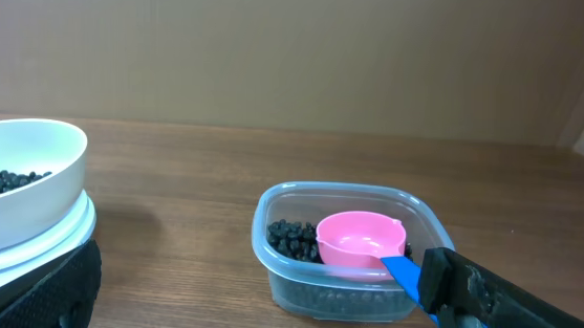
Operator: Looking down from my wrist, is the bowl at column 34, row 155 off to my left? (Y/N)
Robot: Y
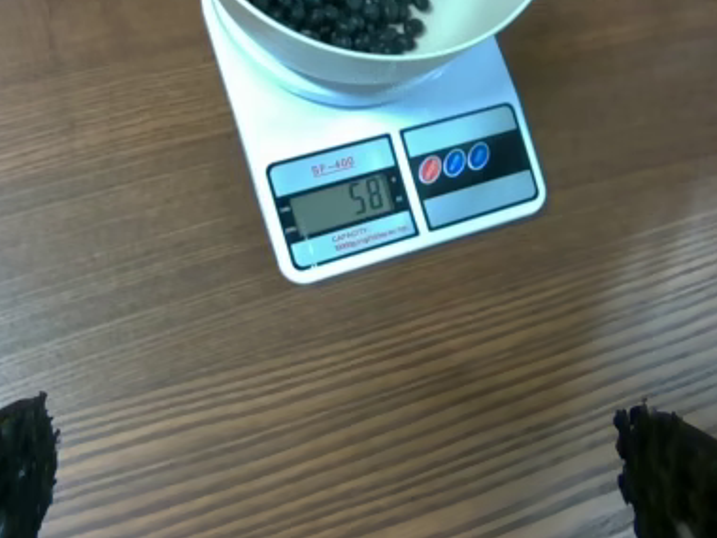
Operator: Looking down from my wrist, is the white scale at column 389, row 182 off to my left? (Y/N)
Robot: N
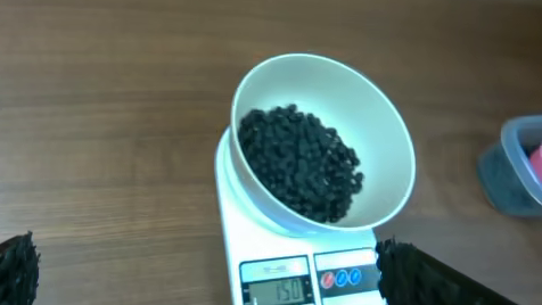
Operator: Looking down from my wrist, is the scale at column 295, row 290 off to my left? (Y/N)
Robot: N
